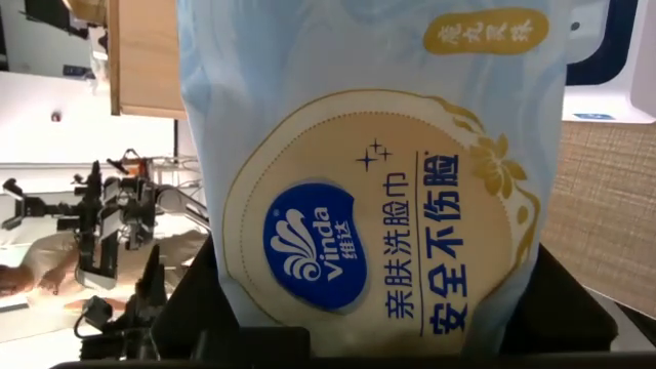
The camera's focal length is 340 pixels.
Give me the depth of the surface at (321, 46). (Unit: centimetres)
Looks like 6.1 cm.
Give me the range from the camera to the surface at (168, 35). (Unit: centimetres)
70.2 cm or so.
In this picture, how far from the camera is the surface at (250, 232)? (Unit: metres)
Around 0.069 m.
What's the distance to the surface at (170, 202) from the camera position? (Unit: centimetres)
Depth: 159.9 cm.
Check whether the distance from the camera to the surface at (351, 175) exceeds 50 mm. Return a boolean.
True
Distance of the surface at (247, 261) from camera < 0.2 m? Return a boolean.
True
